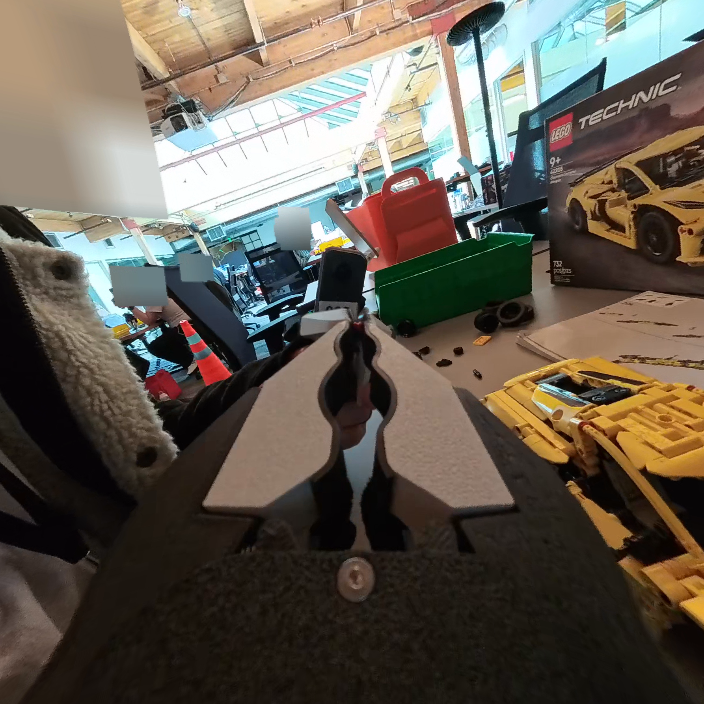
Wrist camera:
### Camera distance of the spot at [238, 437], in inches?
3.1 inches from the camera.

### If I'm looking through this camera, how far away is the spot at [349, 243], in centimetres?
Roughly 331.1 centimetres from the viewpoint.

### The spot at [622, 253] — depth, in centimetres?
Roughly 44.5 centimetres.

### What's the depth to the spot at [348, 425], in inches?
It's about 9.9 inches away.

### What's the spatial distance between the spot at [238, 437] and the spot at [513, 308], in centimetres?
Best guess: 51.0 centimetres.

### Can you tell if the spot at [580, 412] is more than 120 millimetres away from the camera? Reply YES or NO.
YES

